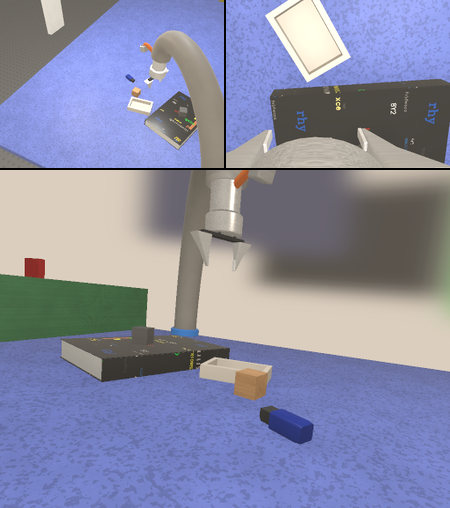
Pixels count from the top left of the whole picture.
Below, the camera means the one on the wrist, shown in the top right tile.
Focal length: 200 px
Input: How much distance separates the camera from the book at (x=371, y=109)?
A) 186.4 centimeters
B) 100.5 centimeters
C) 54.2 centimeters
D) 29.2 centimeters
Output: D)
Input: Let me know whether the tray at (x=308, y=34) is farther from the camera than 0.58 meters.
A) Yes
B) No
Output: B)
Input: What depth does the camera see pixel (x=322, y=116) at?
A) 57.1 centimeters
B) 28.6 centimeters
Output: B)
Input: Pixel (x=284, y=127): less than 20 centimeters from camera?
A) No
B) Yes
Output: A)
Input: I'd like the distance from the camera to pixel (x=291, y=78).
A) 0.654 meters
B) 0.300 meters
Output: B)
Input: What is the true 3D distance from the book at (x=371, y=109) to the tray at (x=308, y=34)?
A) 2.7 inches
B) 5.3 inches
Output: B)
